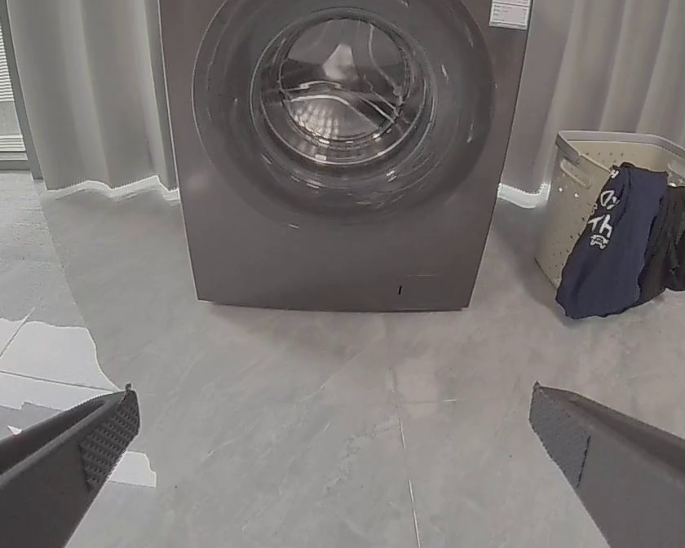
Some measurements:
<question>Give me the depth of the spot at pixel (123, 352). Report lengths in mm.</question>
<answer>803 millimetres</answer>
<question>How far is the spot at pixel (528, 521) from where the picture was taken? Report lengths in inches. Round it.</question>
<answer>23 inches</answer>
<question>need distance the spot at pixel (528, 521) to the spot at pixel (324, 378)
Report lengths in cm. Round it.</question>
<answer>42 centimetres</answer>
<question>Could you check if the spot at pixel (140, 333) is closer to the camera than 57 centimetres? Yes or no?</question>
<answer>no</answer>
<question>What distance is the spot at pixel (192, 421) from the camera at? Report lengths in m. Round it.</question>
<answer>0.71 metres</answer>
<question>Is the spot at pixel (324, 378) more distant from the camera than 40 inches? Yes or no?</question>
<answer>no</answer>
